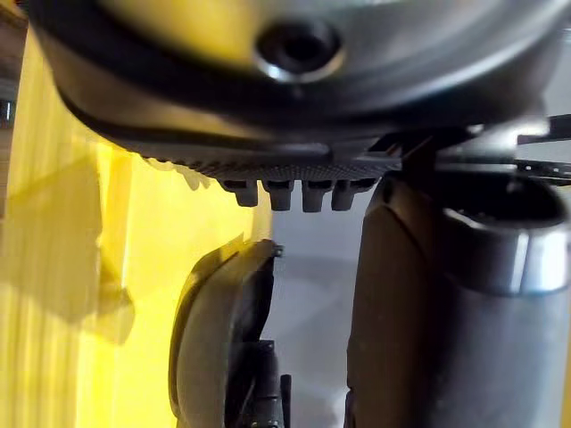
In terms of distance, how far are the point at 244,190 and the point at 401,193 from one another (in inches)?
2.71

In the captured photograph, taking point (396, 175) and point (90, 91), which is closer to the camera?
point (90, 91)

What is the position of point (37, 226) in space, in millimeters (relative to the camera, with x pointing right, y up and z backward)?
(-101, 1, -103)

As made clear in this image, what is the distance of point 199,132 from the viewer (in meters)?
0.05

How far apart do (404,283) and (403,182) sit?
0.076 ft

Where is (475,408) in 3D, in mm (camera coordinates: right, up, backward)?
(33, -34, -50)

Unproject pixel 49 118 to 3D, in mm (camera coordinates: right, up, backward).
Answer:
(-96, 43, -101)

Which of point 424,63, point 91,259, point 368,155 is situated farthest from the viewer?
point 91,259

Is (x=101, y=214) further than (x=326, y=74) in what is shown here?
Yes

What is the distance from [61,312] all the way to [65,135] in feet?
0.23

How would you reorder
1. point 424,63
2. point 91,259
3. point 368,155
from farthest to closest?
point 91,259 > point 368,155 > point 424,63

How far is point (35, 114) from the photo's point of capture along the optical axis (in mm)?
101

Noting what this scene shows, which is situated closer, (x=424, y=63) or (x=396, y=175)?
(x=424, y=63)

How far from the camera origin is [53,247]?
10.4cm

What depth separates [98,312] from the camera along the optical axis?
11.5cm

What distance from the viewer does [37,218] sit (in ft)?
0.34

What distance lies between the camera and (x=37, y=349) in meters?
0.10

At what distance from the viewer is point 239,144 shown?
0.06 meters

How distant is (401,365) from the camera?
0.06 m

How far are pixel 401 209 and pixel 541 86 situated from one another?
0.106 ft

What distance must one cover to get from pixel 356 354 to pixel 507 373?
48 millimetres

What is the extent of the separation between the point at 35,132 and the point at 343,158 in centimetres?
12.0

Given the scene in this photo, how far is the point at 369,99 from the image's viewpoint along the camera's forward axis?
46 millimetres
